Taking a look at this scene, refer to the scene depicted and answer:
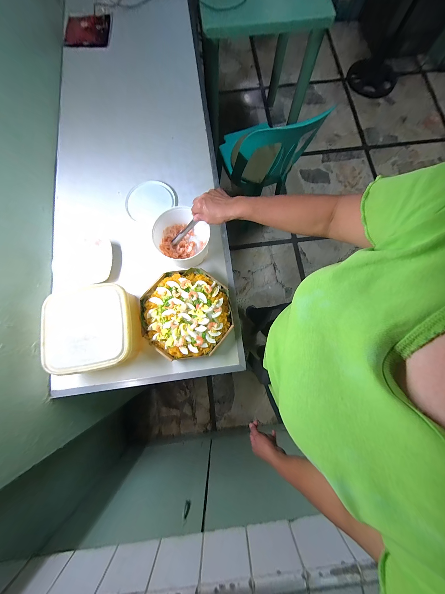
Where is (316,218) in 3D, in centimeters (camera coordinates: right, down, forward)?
(17.8, -14.8, 36.7)

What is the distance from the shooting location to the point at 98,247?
23.44 inches

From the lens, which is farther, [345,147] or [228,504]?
[345,147]

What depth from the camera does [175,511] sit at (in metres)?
0.652

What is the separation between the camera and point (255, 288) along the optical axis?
4.359 feet

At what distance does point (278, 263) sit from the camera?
53.42 inches

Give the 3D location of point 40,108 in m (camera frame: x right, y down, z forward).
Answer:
(-0.676, -0.699, 0.720)

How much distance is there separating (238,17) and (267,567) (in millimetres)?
1931

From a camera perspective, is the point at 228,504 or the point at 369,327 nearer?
the point at 369,327

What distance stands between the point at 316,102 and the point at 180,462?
8.487 ft

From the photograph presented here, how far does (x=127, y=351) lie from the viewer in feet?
1.545

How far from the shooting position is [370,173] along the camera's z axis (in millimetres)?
1435

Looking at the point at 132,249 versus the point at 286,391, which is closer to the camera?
the point at 286,391

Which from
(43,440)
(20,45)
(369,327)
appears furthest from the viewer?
(20,45)

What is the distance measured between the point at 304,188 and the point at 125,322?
62.81 inches

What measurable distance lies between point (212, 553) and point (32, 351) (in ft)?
2.208

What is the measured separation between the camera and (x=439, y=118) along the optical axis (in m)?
1.480

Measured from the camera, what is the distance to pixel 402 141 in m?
1.477

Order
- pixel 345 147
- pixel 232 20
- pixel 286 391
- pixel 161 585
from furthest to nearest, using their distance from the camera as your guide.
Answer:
pixel 345 147
pixel 232 20
pixel 161 585
pixel 286 391

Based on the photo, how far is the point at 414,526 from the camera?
5.32 inches

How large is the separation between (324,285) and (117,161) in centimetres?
84.9

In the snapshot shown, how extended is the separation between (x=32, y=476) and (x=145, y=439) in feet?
1.605

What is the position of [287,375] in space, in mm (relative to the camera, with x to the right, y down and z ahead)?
(84, 101, 250)
